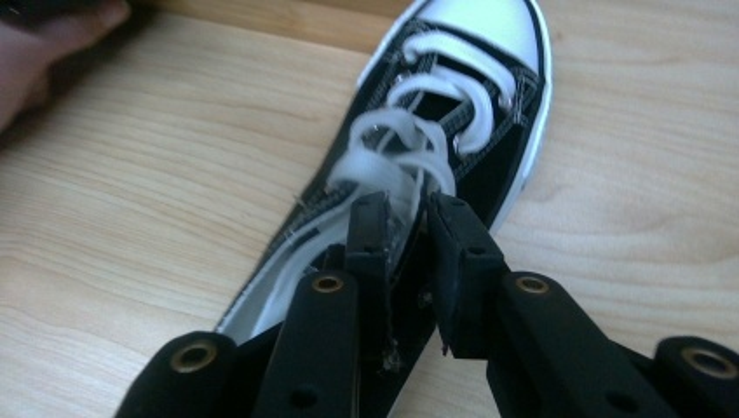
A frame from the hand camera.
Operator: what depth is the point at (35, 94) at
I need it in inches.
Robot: 8.2 in.
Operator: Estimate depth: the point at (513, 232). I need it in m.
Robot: That's 0.186 m.
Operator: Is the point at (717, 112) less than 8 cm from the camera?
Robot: nope
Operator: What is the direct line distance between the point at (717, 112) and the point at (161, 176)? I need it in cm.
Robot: The distance is about 30.2 cm.
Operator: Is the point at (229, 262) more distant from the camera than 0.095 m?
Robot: yep
